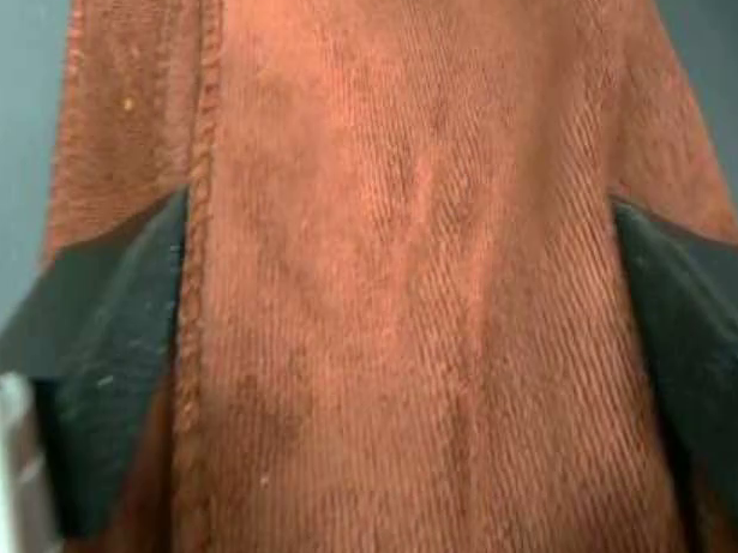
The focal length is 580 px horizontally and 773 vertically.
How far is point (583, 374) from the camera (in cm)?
11.1
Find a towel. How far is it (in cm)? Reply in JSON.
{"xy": [385, 38], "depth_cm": 15.2}
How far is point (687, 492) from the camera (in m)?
0.11
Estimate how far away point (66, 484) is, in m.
0.08
